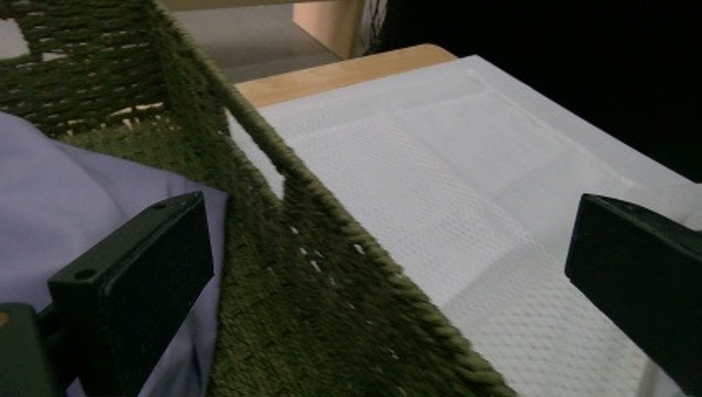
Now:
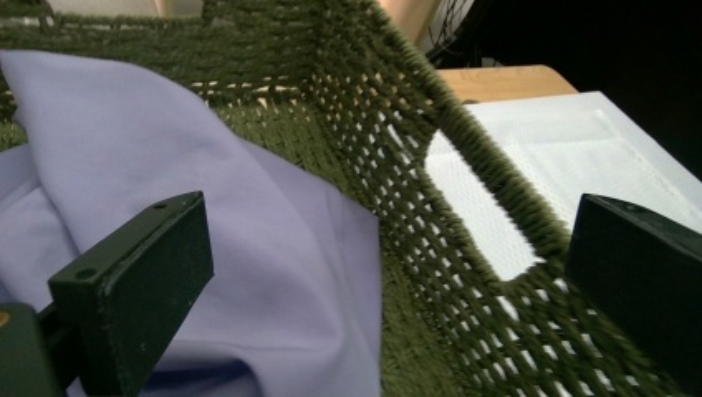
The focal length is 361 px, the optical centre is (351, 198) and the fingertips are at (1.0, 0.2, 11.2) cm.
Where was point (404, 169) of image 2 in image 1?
[221, 142]
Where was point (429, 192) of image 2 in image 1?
[233, 153]
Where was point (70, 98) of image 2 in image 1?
out of view
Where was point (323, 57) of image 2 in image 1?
[164, 70]
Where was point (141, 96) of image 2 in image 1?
out of view
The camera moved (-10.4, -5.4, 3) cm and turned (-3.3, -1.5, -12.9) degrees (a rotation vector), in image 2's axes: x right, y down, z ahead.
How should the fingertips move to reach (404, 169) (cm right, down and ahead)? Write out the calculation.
Same point in image 1: (221, 142)
Lens distortion: small
Corrected for the turn = (221, 142) rotated by (3.3, 1.5, 12.9) degrees = (248, 94)
Shift in x = 248 - 404 = -156 px
Pixels from centre = 248 - 351 = -103 px
Depth = (focal length · move right - pixels from centre · move ahead) / shift = (361 · (-10.4) - (-103) · 3) / (-156) = (-3754.4 - (-309)) / (-156) = -3445.4 / (-156) = 22.1 cm
Right of the camera = (x - centre x) · depth / focal length = (404 - 351) · 22.1 / 361 = 3.2 cm
Down from the camera = (y - centre y) · depth / focal length = (169 - 198) · 22.1 / 361 = -1.8 cm
From the fingertips = (right, down, depth) - fingertips = (3.2, -1.8, 22.1) - (1.0, 0.2, 11.2) = (2.2, -2.0, 10.9) cm
If I closed now, would that point be between the fingertips? no
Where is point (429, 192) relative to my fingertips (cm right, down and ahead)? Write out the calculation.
Same point in image 1: (233, 153)
Lens distortion: small
Corrected for the turn = (233, 153) rotated by (3.3, 1.5, 12.9) degrees = (257, 108)
Shift in x = 257 - 429 = -172 px
Pixels from centre = 257 - 351 = -94 px
Depth = (focal length · move right - pixels from centre · move ahead) / shift = (361 · (-10.4) - (-94) · 3) / (-172) = (-3754.4 - (-282)) / (-172) = -3472.4 / (-172) = 20.2 cm
Right of the camera = (x - centre x) · depth / focal length = (429 - 351) · 20.2 / 361 = 4.4 cm
Down from the camera = (y - centre y) · depth / focal length = (192 - 198) · 20.2 / 361 = -0.3 cm
From the fingertips = (right, down, depth) - fingertips = (4.4, -0.3, 20.2) - (1.0, 0.2, 11.2) = (3.4, -0.5, 9.0) cm
If I closed now, would that point be between the fingertips? no
